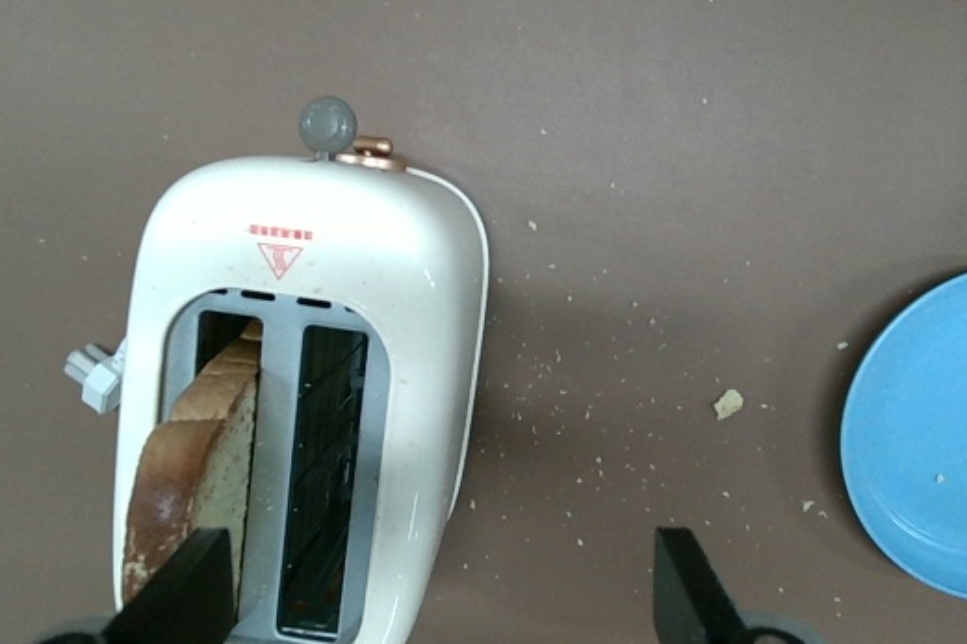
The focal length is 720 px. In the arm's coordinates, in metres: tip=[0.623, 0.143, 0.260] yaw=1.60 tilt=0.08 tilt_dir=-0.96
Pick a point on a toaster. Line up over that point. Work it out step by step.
Toaster: pixel (427, 318)
Going straight down, the gripper lands at: (503, 316)
Gap right in the picture ≈ -0.020 m
Gap up in the picture ≈ 0.031 m
Picture right, in the arm's axes = (cos(yaw), sin(yaw)) = (cos(1.60), sin(1.60)) = (-0.029, 1.000)
Picture up, in the arm's axes = (-sin(yaw), cos(yaw)) = (-1.000, -0.029)
Move = gap right * picture right + gap up * picture up = -0.020 * (-0.029, 1.000) + 0.031 * (-1.000, -0.029) = (-0.030, -0.021) m
Goal = tip + move = (0.623, 0.143) + (-0.030, -0.021) = (0.593, 0.122) m
Distance to move = sqrt((-0.030)^2 + (-0.021)^2) = 0.037 m
Lined up already (within 0.02 m)? 0.037 >= 0.02, so no
